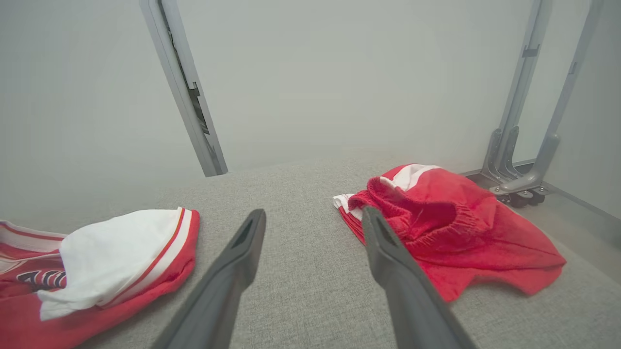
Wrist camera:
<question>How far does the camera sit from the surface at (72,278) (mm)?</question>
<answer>Roughly 202 mm.</answer>
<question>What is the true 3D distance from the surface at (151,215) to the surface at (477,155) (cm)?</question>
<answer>Roughly 101.8 cm.</answer>
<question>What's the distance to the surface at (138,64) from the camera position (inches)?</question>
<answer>Roughly 21.8 in.</answer>
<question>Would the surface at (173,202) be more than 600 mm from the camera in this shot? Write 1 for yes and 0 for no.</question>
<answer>0</answer>
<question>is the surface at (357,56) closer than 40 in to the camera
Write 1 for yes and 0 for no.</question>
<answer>1</answer>
